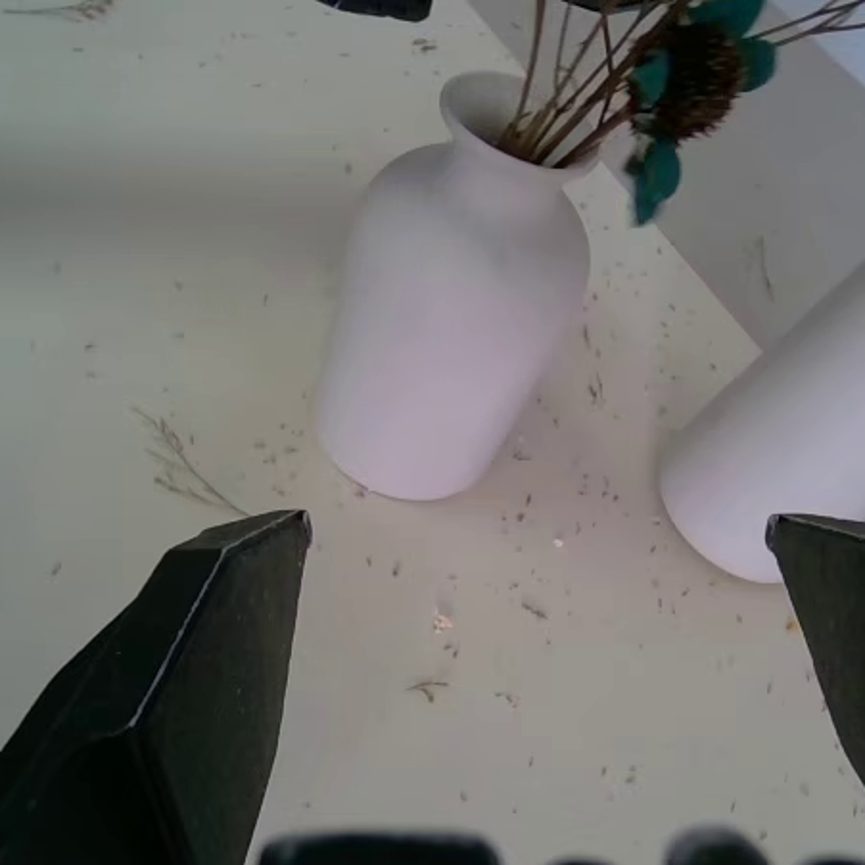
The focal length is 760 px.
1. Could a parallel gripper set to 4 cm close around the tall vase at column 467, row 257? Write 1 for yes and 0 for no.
0
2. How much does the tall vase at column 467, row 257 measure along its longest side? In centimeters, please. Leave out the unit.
15
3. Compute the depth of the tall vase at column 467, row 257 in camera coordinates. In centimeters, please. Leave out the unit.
21
